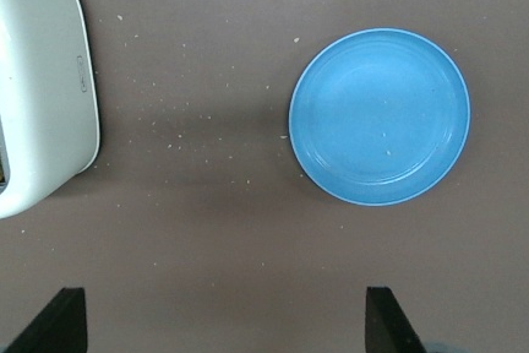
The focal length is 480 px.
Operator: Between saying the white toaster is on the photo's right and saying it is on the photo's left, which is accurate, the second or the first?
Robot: The second
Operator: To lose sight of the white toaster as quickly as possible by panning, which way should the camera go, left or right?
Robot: Right
